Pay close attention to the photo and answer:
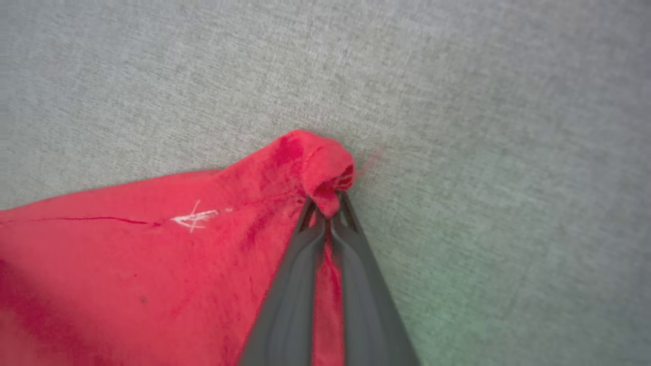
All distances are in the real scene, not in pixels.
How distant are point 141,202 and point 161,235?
17 millimetres

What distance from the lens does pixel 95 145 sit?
0.114 meters

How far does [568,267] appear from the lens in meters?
0.083

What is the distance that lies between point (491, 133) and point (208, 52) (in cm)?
11.4

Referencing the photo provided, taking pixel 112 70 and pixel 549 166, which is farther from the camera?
pixel 112 70

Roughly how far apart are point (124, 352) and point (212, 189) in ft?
0.310

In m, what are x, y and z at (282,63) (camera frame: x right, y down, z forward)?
(-0.016, -0.045, 0.097)

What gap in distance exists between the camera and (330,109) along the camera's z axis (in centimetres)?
9.4

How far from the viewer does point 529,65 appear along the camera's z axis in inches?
3.28

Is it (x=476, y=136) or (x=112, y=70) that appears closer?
(x=476, y=136)

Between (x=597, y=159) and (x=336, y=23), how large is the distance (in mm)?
104

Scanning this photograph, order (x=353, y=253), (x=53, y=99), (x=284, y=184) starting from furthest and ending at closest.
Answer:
(x=53, y=99), (x=284, y=184), (x=353, y=253)

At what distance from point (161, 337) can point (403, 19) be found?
166 mm

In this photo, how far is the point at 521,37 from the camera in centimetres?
8.4

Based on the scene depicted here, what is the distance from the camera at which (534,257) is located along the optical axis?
0.085 metres

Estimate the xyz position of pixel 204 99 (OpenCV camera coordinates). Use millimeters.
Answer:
(-50, -34, 103)

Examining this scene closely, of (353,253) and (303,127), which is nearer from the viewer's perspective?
(353,253)

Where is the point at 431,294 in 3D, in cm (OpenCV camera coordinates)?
(4.0, 4.3, 9.1)

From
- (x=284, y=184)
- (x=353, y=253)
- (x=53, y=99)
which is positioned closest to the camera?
(x=353, y=253)

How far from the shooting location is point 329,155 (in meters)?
0.084

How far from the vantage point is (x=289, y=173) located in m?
0.093

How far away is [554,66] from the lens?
82 mm

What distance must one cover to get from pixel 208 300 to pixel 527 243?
12.4 cm
